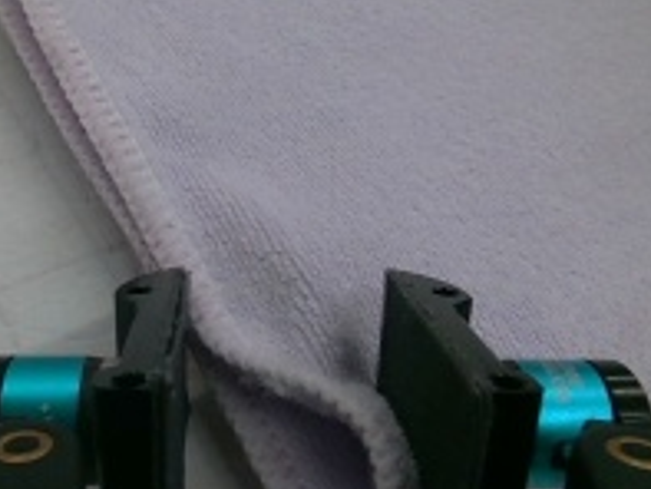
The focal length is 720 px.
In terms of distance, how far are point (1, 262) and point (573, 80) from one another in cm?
14.5

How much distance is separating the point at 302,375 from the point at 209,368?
13 mm

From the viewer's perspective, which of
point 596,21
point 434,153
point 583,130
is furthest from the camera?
point 596,21

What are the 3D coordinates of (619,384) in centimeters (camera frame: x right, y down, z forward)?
(3.1, 1.5, 8.2)

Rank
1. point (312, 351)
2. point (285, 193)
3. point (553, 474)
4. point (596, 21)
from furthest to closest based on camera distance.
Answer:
1. point (596, 21)
2. point (285, 193)
3. point (312, 351)
4. point (553, 474)

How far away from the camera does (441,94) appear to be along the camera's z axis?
0.560ft

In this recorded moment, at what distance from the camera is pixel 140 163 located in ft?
0.34

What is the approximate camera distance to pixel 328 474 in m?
0.09

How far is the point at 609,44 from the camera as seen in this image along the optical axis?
20.7 centimetres

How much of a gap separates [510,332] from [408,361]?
0.132 feet

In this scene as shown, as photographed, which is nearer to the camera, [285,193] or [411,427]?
[411,427]

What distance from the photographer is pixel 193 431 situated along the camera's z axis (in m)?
0.09

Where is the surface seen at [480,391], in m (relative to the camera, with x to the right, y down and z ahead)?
(0.015, 0.014, 0.071)

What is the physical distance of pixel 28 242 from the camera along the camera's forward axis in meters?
0.11

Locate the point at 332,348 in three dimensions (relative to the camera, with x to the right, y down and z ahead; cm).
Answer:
(0.1, 1.5, 10.5)

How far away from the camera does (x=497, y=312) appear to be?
128mm

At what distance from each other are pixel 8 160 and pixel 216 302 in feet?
0.17

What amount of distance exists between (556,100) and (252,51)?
0.08m

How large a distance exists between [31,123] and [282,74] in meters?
0.05

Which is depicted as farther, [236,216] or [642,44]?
[642,44]

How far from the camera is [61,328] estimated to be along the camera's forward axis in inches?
4.23

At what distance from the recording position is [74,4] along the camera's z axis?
139mm
